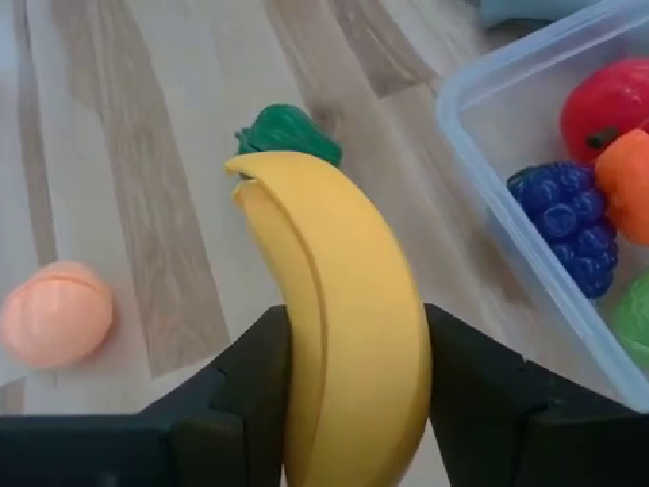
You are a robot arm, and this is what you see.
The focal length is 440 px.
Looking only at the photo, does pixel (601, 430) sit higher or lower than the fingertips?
lower
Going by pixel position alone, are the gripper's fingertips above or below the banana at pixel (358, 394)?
above
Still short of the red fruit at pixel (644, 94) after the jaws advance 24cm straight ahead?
no
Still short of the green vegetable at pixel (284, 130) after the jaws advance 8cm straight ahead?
yes
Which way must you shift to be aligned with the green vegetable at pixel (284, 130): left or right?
left
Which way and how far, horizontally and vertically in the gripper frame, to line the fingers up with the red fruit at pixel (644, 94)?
right: 0.140m, then up: 0.051m
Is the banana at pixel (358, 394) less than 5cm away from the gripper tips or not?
yes
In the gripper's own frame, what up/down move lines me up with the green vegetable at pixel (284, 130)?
up: 0.032m
